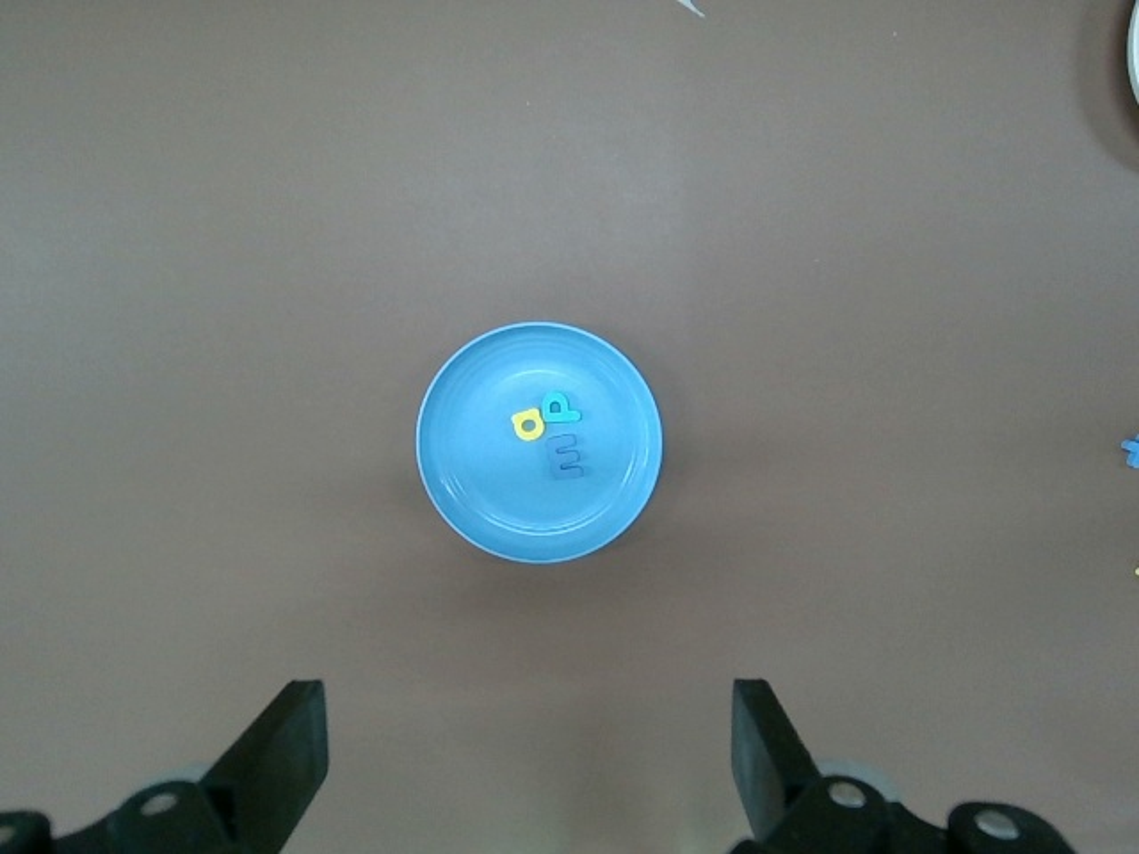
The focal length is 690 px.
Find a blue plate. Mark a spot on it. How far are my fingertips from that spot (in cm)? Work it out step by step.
Where the fingertips would meet: pixel (531, 695), depth ≈ 16.4 cm
Blue plate: pixel (540, 445), depth ≈ 57.0 cm
Ahead = object depth − fingertip depth = 57.0 − 16.4 = 40.6 cm
Right of the fingertips ≈ -1.8 cm
Down from the fingertips ≈ -5.3 cm
Total distance = √(ahead² + right² + down²) = √(40.6² + (-1.8)² + (-5.3)²) = 41.0 cm
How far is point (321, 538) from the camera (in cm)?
59.0
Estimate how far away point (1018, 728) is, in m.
0.625
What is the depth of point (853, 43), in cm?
52.3
